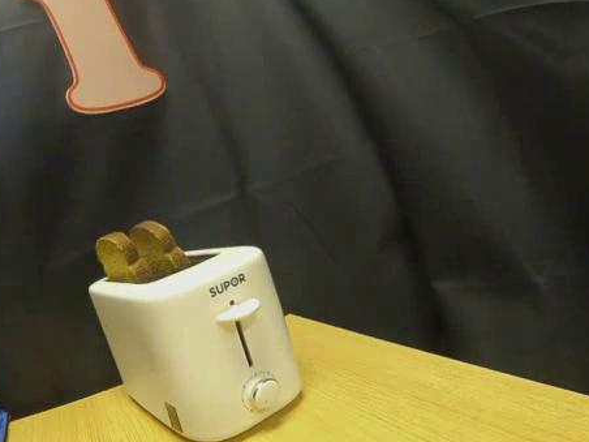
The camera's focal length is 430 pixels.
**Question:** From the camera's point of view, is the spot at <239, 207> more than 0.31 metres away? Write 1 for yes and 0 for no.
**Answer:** 1

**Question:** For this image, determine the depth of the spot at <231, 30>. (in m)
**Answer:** approx. 0.663 metres

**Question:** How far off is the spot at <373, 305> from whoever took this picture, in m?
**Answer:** approx. 0.608 metres

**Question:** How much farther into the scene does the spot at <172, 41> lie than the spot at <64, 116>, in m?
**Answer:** approx. 0.152 metres

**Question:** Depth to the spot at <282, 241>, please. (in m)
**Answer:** approx. 0.629 metres

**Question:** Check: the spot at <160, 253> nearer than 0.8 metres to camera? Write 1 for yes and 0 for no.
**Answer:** 1

